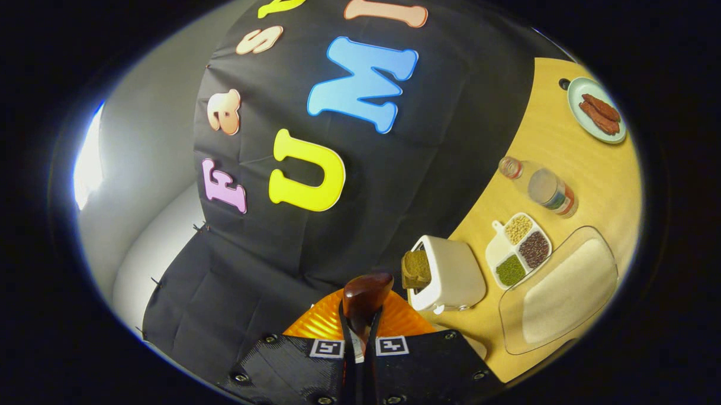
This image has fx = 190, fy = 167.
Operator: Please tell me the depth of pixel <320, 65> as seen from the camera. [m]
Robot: 0.458
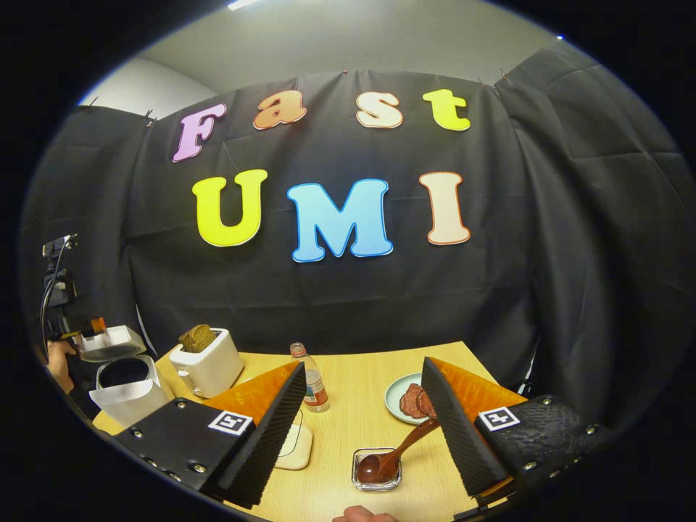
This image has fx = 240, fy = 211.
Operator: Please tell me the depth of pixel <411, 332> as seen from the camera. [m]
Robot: 0.806
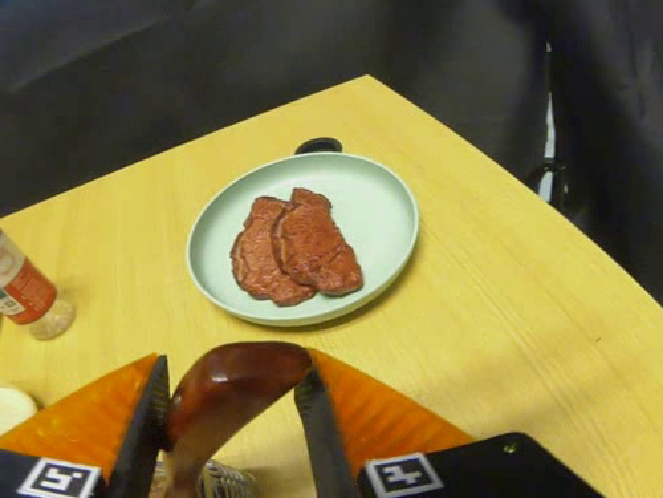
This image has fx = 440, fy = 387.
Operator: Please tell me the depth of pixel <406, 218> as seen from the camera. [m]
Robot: 0.350
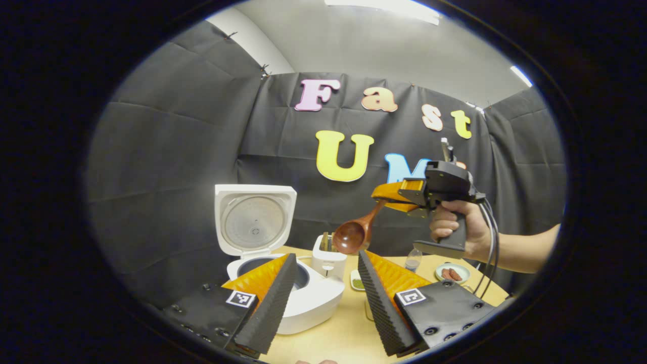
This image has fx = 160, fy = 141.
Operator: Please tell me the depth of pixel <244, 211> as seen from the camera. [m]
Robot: 0.411
